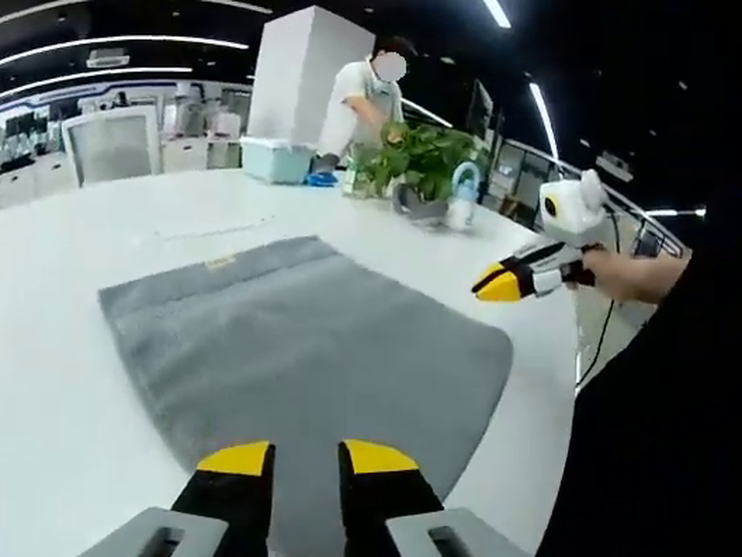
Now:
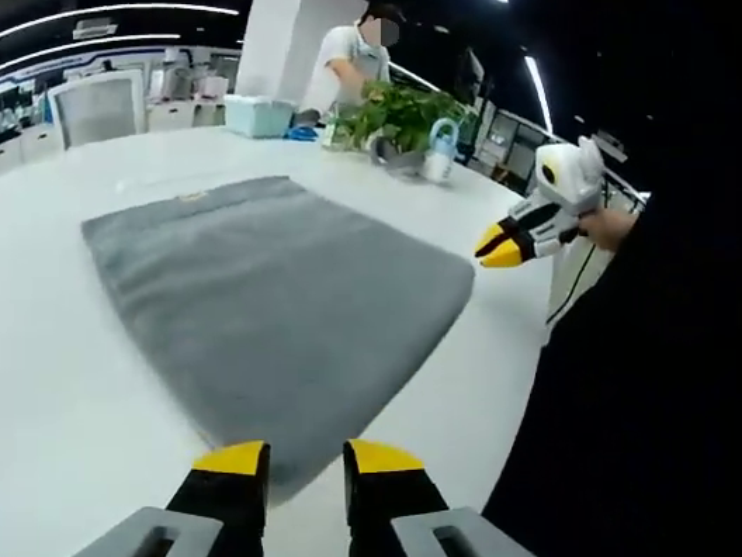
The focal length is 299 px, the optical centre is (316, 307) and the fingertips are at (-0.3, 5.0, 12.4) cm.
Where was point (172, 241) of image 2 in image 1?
[199, 319]
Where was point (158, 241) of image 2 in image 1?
[184, 319]
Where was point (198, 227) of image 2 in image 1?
[227, 301]
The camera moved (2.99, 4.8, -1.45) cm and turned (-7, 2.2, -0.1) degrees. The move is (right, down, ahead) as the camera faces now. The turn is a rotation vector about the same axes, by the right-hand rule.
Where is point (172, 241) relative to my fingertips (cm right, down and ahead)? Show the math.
In image 1: (199, 319)
Lens distortion: too large to triangulate
Estimated depth ~ 27.8 cm
Right of the camera ~ -14.9 cm
Down from the camera ~ -6.9 cm
From the fingertips = (right, down, depth) - fingertips = (-14.9, -6.9, 27.8) - (-0.3, 5.0, 12.4) = (-14.6, -11.9, 15.4) cm
Between the fingers? no
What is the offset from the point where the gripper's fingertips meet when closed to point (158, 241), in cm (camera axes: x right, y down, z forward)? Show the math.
In image 1: (184, 319)
Lens distortion: too large to triangulate
Estimated depth ~ 27.4 cm
Right of the camera ~ -16.5 cm
Down from the camera ~ -6.9 cm
From the fingertips = (right, down, depth) - fingertips = (-16.5, -6.9, 27.4) - (-0.3, 5.0, 12.4) = (-16.2, -11.9, 15.0) cm
Between the fingers? no
